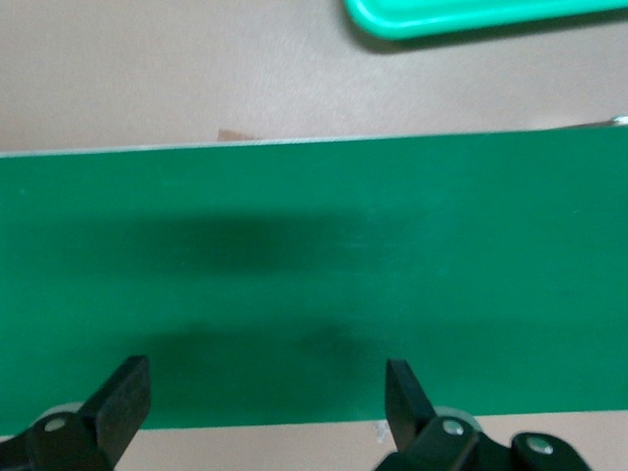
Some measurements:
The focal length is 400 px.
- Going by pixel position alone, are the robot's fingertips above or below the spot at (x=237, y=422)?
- Above.
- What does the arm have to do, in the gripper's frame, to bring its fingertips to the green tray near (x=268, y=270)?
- Left by 0.1 inches; up by 1.3 inches; forward by 1.5 inches.
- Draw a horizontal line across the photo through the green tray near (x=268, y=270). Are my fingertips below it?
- Yes.
